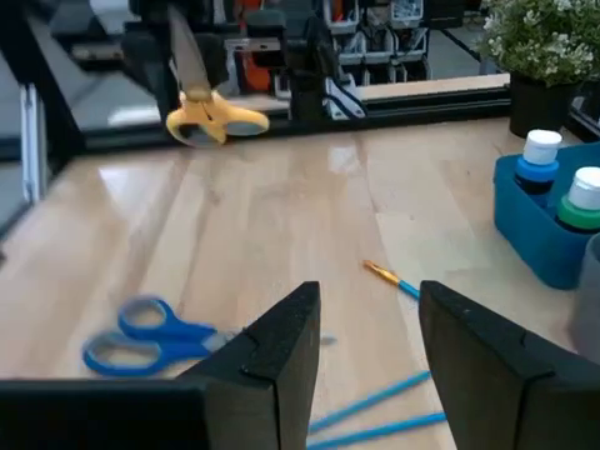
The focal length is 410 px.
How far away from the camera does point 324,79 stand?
58.1 centimetres

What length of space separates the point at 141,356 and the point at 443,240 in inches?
11.32

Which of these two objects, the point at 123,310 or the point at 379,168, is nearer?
the point at 123,310

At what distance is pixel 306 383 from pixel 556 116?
0.56 meters

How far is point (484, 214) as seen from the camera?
1.371ft

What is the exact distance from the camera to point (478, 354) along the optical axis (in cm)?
7.0

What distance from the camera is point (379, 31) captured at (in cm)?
203.3

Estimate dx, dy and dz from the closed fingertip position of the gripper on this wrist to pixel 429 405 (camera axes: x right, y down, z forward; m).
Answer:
(0.068, 0.102, 0.157)

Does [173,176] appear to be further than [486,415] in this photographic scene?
Yes

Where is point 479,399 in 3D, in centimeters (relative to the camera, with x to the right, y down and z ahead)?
(3.2, 3.1, 7.0)

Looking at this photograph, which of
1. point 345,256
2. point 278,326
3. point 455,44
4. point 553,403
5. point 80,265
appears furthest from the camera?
point 455,44

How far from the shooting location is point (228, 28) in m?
0.33

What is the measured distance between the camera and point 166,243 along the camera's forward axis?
0.44 m

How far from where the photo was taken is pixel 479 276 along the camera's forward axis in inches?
13.75

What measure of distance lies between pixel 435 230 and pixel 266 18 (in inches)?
9.86

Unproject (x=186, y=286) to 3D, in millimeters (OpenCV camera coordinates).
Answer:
(-104, 58, 384)

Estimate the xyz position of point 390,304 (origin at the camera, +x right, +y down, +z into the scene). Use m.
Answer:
(0.077, 0.067, 0.338)

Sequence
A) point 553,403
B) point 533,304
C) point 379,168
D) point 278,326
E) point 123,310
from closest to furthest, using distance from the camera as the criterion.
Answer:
point 553,403, point 278,326, point 533,304, point 123,310, point 379,168

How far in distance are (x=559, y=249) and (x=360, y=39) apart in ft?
6.62

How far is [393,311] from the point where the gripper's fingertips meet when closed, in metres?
0.24

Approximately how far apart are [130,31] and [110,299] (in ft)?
0.75

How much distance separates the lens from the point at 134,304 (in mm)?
366

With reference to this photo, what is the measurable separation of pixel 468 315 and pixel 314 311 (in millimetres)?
32

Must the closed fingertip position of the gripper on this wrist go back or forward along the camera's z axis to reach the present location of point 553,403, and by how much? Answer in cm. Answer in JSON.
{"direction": "back", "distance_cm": 5.8}

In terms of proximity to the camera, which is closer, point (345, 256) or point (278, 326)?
point (278, 326)

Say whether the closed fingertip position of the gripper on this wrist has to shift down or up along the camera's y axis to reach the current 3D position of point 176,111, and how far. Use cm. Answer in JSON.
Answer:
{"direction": "up", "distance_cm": 10.6}

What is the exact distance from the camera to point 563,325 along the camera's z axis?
0.30 metres
